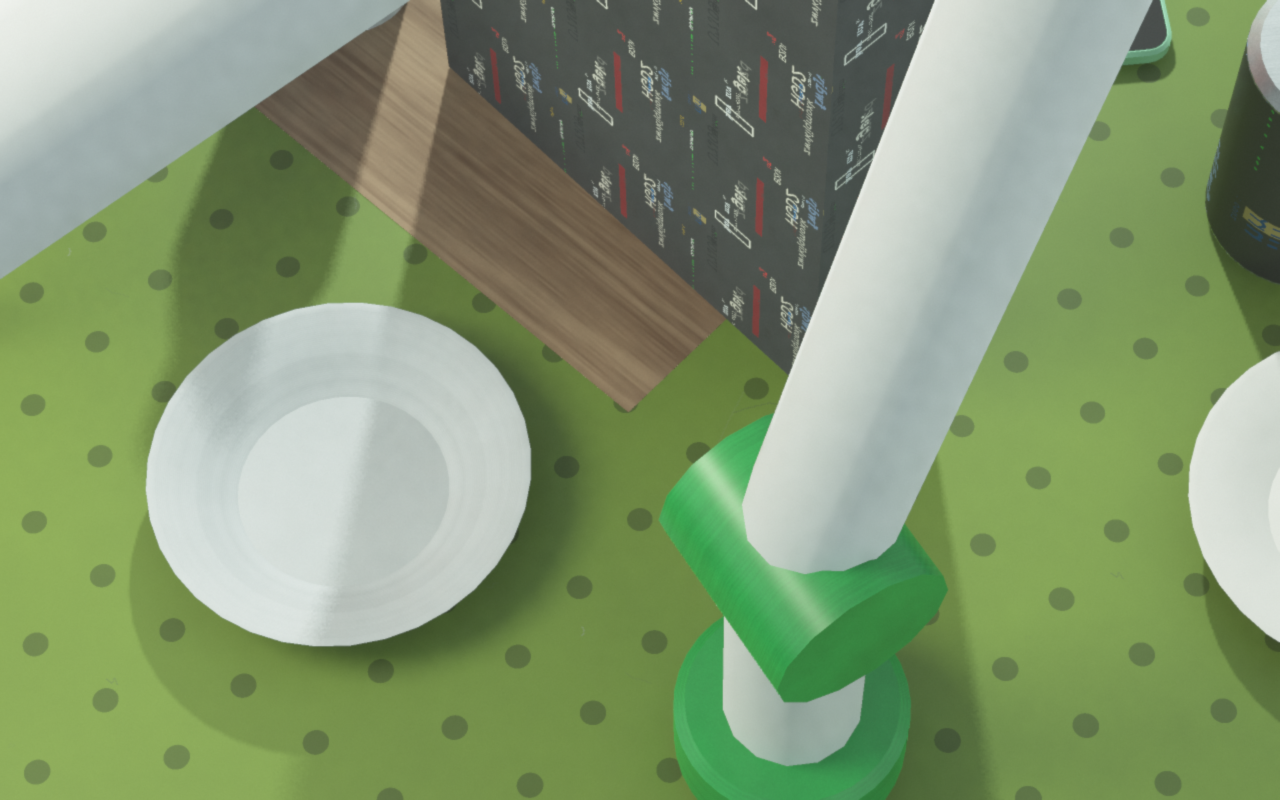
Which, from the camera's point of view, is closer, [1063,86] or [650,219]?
[1063,86]

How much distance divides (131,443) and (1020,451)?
334mm

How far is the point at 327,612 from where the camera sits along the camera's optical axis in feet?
3.511

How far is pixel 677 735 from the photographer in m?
1.027

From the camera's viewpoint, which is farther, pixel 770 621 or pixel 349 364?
pixel 349 364

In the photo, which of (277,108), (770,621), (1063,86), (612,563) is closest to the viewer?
(1063,86)

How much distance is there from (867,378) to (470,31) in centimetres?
38.9

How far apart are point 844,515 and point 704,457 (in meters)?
0.064

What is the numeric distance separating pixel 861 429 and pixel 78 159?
29.8cm

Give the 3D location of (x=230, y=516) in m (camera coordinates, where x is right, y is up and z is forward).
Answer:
(-0.151, -0.043, 1.096)

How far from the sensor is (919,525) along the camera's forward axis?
109.6cm

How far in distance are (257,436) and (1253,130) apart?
384 millimetres

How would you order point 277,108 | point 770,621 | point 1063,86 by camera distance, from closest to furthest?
point 1063,86, point 770,621, point 277,108

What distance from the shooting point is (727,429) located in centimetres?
111.6

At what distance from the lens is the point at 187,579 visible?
106.8cm

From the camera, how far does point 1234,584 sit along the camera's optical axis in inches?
41.88

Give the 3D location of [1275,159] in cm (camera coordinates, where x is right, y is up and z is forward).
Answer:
(23.0, 8.7, 107.4)

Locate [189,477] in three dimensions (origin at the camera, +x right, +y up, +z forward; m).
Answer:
(-0.166, -0.029, 1.095)

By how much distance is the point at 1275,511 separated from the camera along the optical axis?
109.1 cm

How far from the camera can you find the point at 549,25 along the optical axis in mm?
1087

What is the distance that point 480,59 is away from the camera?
116.3 cm

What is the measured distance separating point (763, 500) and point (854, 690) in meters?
0.127
